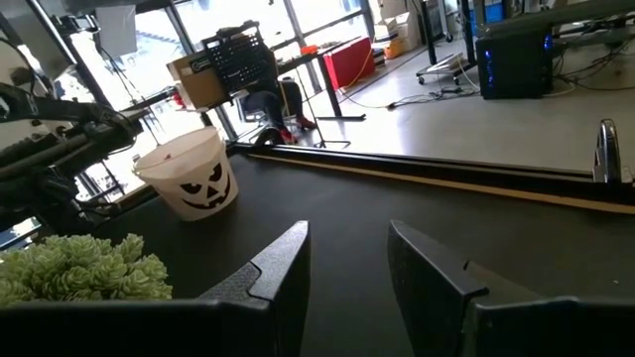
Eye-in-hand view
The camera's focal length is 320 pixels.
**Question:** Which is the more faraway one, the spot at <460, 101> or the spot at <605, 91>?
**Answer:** spot at <460, 101>

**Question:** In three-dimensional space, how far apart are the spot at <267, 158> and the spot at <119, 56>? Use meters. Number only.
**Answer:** 3.10

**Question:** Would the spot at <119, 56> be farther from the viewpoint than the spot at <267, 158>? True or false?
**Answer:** true

